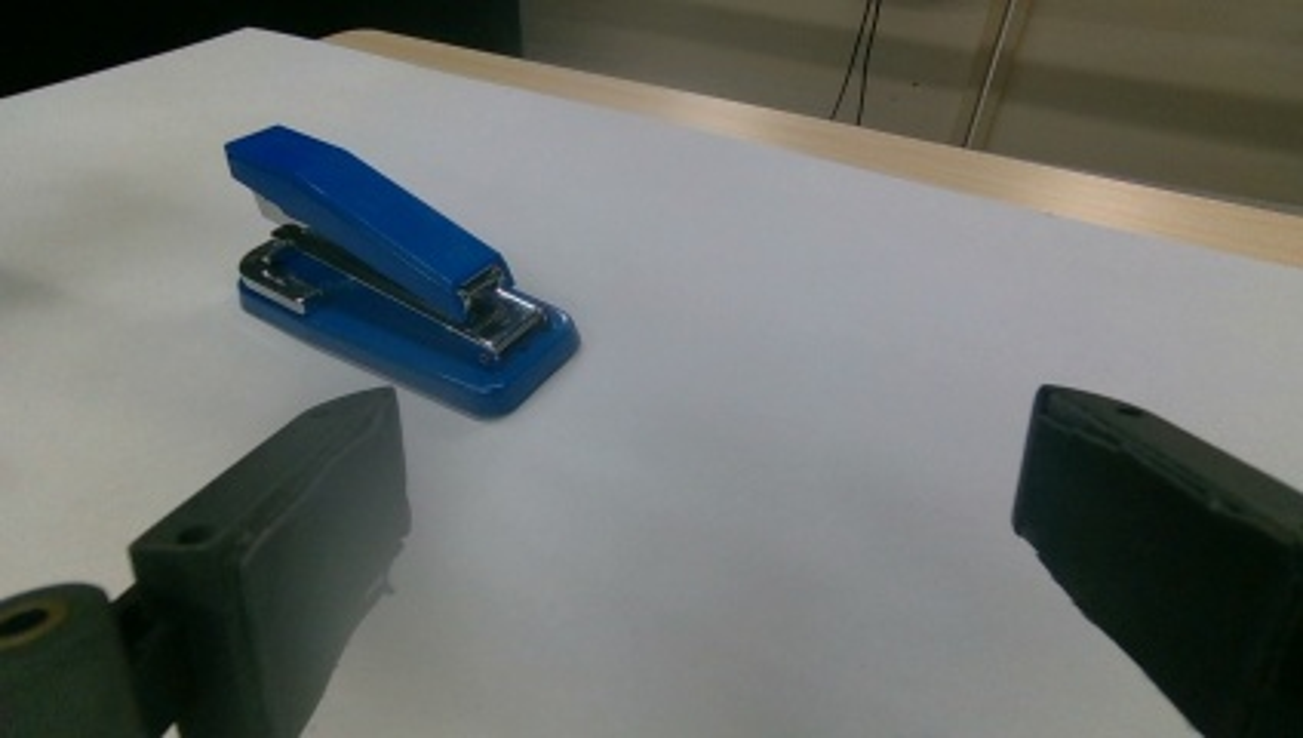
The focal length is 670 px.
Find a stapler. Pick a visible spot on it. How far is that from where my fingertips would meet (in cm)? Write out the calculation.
Where the fingertips would meet: at (703, 407), depth ≈ 11.2 cm
Stapler: at (373, 278), depth ≈ 22.6 cm
Ahead = object depth - fingertip depth = 22.6 - 11.2 = 11.4 cm
Right of the fingertips ≈ -10.3 cm
Down from the fingertips ≈ -3.7 cm
Straight-line distance = sqrt(ahead^2 + right^2 + down^2) = sqrt(11.4^2 + (-10.3)^2 + (-3.7)^2) = 15.8 cm
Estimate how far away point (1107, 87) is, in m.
1.16
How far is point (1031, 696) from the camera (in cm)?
14.4
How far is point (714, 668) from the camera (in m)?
0.15
